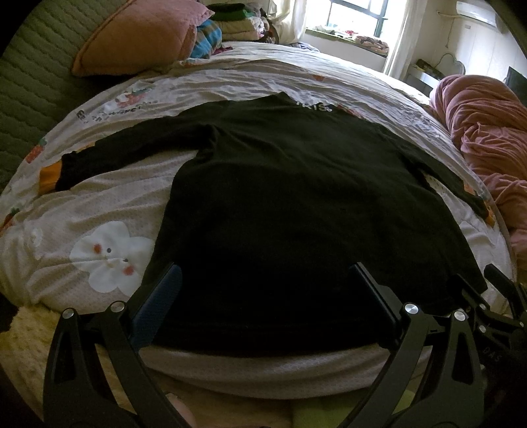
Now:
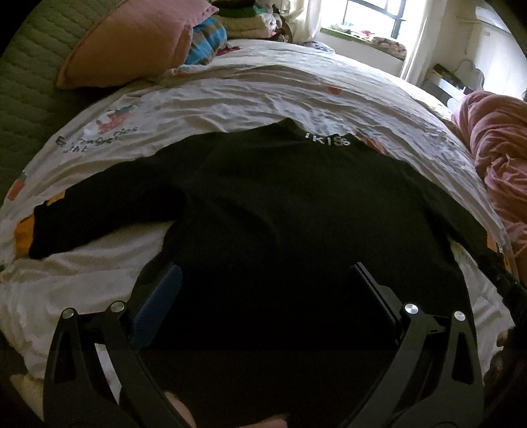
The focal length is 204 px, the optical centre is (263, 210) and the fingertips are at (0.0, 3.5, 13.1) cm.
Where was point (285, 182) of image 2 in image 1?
[284, 128]
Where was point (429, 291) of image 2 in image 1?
[414, 211]
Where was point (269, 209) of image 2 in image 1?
[274, 141]
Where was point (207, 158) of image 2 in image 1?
[222, 114]
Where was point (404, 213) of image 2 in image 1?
[381, 153]
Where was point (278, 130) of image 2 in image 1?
[274, 99]
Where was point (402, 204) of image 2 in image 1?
[377, 148]
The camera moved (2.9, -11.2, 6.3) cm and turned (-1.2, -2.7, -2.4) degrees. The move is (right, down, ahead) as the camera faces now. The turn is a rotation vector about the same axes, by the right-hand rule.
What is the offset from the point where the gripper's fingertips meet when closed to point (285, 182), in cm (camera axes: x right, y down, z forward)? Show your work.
Match in image 1: (284, 128)
Lens distortion: too large to triangulate
Estimated depth ~ 26.2 cm
Right of the camera = (x - centre x) * depth / focal length = (285 - 263) * 26.2 / 204 = 2.8 cm
Down from the camera = (y - centre y) * depth / focal length = (182 - 210) * 26.2 / 204 = -3.6 cm
From the fingertips = (right, down, depth) - fingertips = (2.8, -3.6, 26.2) - (0.0, 3.5, 13.1) = (2.8, -7.1, 13.1) cm
Is that point where the fingertips would close? no
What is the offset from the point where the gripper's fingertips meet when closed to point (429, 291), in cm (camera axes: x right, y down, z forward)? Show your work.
Match in image 1: (414, 211)
Lens distortion: too large to triangulate
Estimated depth ~ 17.5 cm
Right of the camera ~ 20.7 cm
Down from the camera ~ 10.2 cm
From the fingertips = (right, down, depth) - fingertips = (20.7, 10.2, 17.5) - (0.0, 3.5, 13.1) = (20.7, 6.7, 4.4) cm
Is that point where the fingertips would close? no
